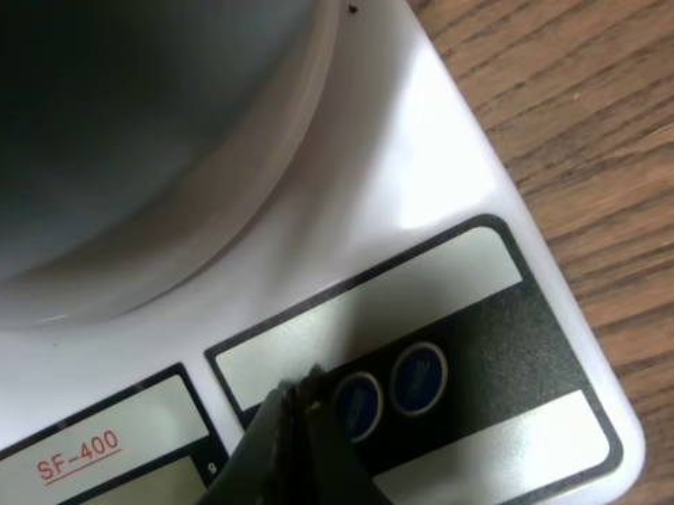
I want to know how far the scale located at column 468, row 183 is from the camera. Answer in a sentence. Its depth is about 3.7 inches.
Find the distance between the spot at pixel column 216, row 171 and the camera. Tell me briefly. Close to 3.5 inches.
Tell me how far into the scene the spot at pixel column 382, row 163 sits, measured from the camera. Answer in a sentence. That's 3.7 inches.
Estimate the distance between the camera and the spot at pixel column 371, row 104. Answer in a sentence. I'd say 3.8 inches.
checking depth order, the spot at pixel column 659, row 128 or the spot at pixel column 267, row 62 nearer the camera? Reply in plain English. The spot at pixel column 267, row 62, by the look of it.
